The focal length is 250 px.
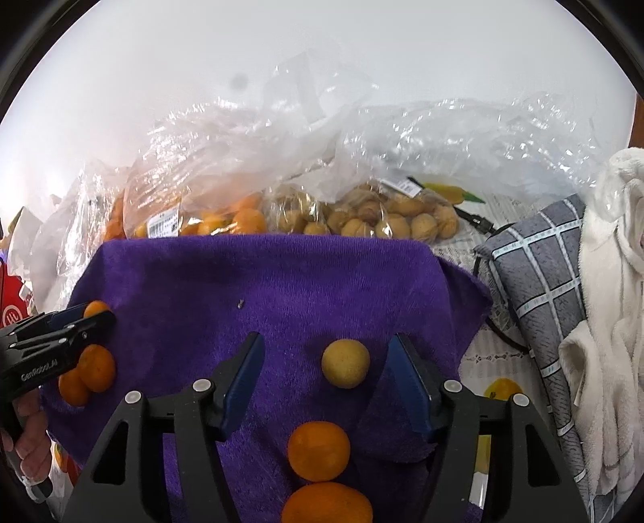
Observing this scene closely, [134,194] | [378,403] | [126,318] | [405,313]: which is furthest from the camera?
[134,194]

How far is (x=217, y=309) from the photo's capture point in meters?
0.17

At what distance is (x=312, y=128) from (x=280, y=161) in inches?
1.48

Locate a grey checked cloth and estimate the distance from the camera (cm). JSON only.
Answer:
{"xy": [535, 282], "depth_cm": 11.9}

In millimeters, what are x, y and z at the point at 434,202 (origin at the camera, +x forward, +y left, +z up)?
(184, -88, 58)

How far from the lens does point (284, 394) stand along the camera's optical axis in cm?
13.0

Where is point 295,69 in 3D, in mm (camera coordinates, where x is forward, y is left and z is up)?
(125, 22, 138)

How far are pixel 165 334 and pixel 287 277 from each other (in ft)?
0.36

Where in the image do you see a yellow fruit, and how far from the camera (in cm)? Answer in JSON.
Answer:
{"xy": [345, 363], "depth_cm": 11.9}

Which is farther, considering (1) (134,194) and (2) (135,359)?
(1) (134,194)

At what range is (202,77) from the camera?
16.3 cm

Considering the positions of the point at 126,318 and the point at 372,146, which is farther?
the point at 126,318

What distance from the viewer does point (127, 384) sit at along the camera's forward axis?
5.24 inches

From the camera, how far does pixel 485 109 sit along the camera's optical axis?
0.310 ft

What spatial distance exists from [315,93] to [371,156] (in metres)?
0.07

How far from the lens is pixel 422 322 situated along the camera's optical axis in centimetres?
12.4

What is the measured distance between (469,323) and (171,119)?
1.055 feet

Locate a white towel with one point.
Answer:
(612,282)

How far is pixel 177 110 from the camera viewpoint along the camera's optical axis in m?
0.18

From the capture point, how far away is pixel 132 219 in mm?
206
